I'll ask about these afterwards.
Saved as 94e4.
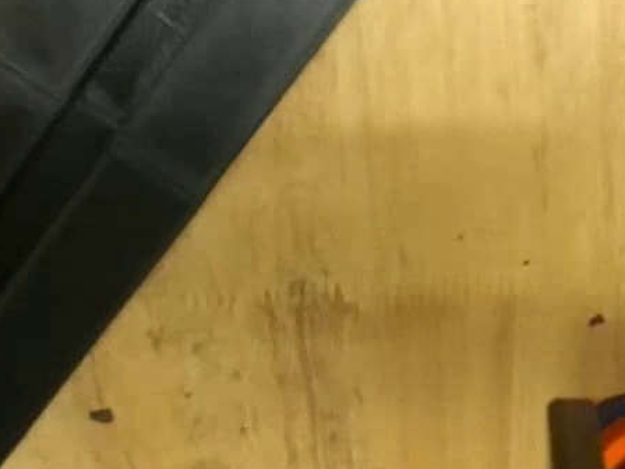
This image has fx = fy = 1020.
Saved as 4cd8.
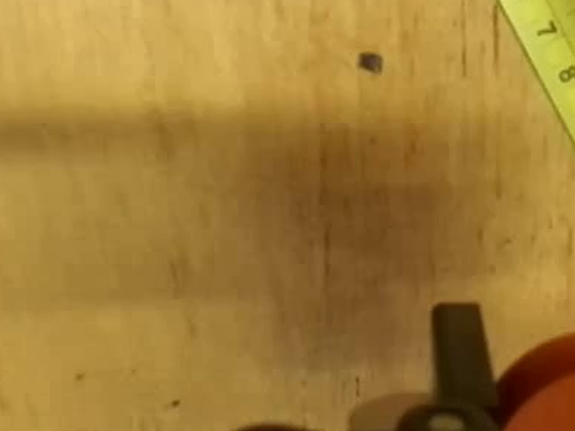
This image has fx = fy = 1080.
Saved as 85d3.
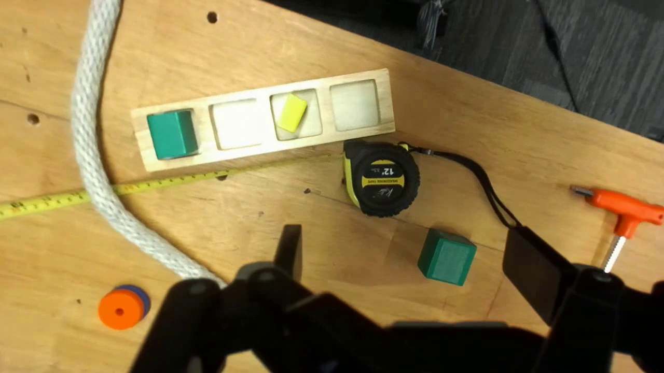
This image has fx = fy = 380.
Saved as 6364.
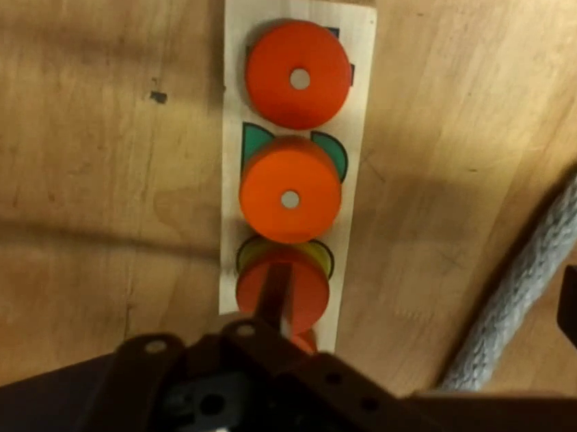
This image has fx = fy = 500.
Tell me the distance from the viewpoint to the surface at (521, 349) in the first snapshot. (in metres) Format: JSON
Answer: {"answer_m": 0.288}
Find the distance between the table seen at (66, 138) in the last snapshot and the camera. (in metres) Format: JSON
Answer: {"answer_m": 0.205}
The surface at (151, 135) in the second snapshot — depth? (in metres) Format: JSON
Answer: {"answer_m": 0.203}
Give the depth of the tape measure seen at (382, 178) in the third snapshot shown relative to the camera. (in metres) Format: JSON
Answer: {"answer_m": 0.304}
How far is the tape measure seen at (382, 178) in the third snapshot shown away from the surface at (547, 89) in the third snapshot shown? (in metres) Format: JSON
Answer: {"answer_m": 1.152}
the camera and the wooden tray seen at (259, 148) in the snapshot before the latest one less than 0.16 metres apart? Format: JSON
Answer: {"answer": false}
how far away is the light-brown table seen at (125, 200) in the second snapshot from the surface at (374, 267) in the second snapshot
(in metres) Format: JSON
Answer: {"answer_m": 0.050}
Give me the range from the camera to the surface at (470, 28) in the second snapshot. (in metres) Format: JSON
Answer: {"answer_m": 0.197}
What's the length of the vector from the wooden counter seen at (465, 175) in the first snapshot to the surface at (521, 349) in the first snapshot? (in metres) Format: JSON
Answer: {"answer_m": 0.054}
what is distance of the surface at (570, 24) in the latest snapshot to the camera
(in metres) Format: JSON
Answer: {"answer_m": 0.182}
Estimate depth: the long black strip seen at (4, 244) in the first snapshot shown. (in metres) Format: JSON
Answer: {"answer_m": 0.282}
